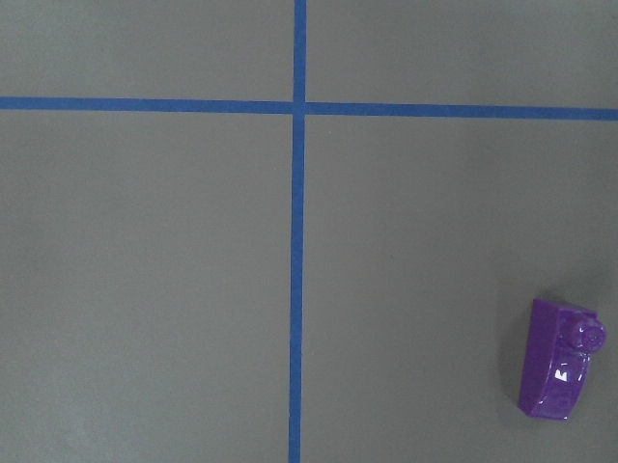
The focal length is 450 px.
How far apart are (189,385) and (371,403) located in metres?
0.151

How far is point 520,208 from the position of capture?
1.210 ft

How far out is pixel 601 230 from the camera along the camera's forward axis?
1.216 ft

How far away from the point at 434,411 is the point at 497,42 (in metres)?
0.307

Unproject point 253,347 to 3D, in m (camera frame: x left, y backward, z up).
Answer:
(0.046, -0.371, -0.094)

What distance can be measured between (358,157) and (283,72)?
0.298 feet

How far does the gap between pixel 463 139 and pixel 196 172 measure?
0.716ft

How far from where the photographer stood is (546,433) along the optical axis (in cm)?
37.9

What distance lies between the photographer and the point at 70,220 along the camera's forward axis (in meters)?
0.363

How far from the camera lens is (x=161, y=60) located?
0.358 meters

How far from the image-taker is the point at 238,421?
373 mm

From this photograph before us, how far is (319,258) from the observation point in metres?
0.368

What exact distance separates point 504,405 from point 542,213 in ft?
0.538

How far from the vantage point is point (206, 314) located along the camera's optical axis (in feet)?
1.209

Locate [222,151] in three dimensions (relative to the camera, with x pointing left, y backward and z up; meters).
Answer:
(0.070, -0.362, 0.066)

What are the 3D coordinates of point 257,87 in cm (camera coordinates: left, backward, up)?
(4.2, -36.0, 11.8)

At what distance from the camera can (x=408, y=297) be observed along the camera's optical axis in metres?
0.371

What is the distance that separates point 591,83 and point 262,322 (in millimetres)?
333
